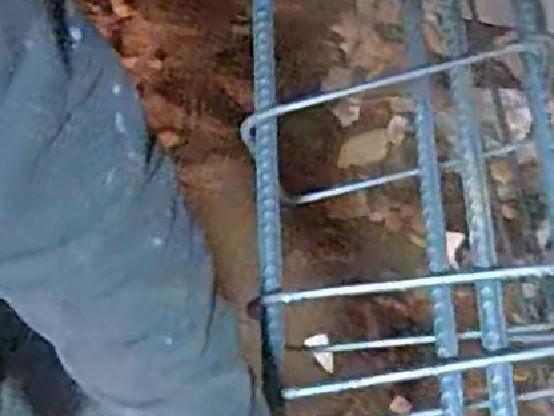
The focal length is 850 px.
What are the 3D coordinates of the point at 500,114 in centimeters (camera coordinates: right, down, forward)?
(38.3, -16.1, 143.7)

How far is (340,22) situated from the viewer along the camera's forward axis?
1.588 metres

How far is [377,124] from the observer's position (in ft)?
4.852

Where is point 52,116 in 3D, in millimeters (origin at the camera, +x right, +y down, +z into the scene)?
(-87, -35, 339)

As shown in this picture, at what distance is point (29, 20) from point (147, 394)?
0.183 metres

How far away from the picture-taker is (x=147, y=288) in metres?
0.387

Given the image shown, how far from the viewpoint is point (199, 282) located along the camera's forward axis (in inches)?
15.95

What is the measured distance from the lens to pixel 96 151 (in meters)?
0.358

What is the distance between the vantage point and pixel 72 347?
1.327ft

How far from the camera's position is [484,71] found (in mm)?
1488

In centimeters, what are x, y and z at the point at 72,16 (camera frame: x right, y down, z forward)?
(-7.8, -7.4, 33.6)

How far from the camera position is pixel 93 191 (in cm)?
36.2

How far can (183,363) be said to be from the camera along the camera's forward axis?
0.403m
